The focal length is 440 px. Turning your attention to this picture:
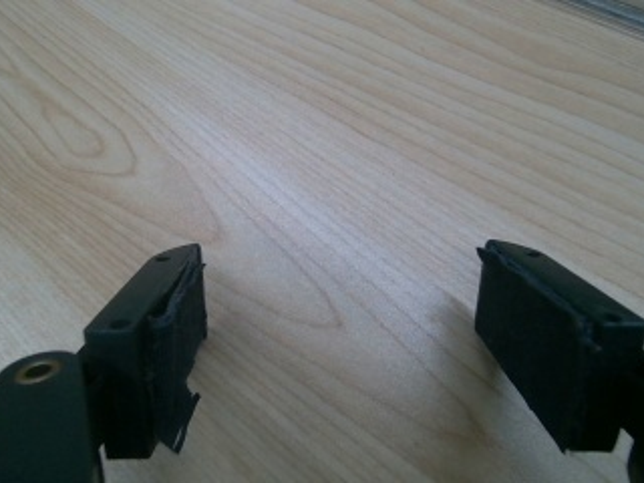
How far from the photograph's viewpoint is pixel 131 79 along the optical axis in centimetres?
14.8

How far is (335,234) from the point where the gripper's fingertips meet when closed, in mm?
11

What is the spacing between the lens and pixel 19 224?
0.12m

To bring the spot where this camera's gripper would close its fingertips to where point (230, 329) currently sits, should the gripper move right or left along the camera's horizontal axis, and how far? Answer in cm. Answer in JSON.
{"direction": "left", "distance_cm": 2.7}

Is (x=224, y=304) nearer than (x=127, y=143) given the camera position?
Yes

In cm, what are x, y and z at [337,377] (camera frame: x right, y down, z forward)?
(0.3, 3.1, 10.0)

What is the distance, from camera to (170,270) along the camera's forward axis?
0.255 ft

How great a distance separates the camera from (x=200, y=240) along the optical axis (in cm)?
11.7

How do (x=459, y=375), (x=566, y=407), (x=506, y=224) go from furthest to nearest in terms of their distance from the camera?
(x=506, y=224) > (x=459, y=375) > (x=566, y=407)

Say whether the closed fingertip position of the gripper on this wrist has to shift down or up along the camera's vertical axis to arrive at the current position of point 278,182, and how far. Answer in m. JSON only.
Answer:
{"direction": "up", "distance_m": 0.024}

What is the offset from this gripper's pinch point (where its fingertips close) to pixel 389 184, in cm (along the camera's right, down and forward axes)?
(1.5, -2.3, 1.6)

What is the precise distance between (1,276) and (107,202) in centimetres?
3.3

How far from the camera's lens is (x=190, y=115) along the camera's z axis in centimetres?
14.0

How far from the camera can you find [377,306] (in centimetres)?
10.9

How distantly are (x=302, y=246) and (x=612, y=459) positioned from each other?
80mm

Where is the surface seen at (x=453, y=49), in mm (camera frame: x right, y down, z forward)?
(48, -70, 160)

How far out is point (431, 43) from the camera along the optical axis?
161mm

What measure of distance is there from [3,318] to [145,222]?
0.136ft

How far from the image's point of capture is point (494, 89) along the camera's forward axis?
149 mm

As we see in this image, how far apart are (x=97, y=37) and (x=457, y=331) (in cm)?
16.2

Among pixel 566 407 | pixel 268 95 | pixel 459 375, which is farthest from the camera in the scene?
pixel 268 95

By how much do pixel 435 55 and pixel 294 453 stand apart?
138 millimetres

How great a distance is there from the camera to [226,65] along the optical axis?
153 mm

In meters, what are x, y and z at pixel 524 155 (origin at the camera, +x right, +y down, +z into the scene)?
(0.061, -0.026, 0.135)

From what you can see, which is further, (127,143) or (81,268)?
(127,143)
